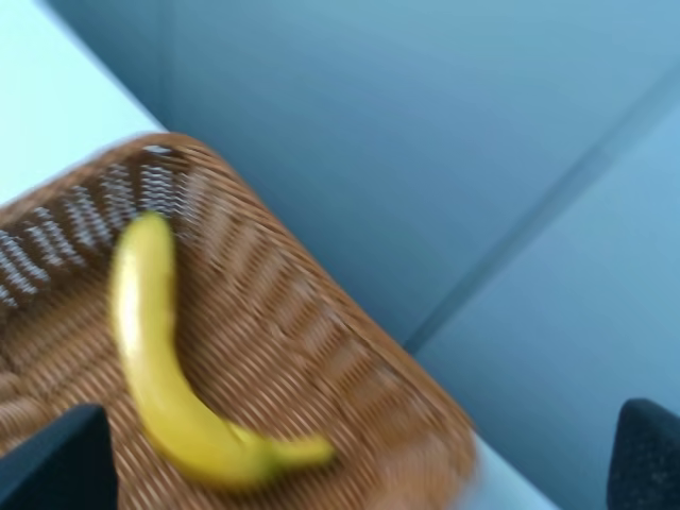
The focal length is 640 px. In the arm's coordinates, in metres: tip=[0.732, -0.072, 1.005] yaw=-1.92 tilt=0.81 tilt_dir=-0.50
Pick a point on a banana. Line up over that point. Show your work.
Banana: pixel (150, 340)
Going straight down, the gripper lands at: (272, 499)
Error right in the picture ~ -0.073 m
Error up in the picture ~ 0.083 m
Picture right, in the arm's axes = (cos(yaw), sin(yaw)) = (cos(-1.92), sin(-1.92)) = (-0.342, -0.940)
Picture up, in the arm's axes = (-sin(yaw), cos(yaw)) = (0.940, -0.342)
Move = error right * picture right + error up * picture up = -0.073 * (-0.342, -0.940) + 0.083 * (0.940, -0.342) = (0.103, 0.040) m
Target = tip + move = (0.732, -0.072) + (0.103, 0.040) = (0.835, -0.032) m
Length of the move = sqrt(0.103**2 + 0.040**2) = 0.110 m
Already lined up (within 0.02 m)? 0.110 >= 0.02, so no
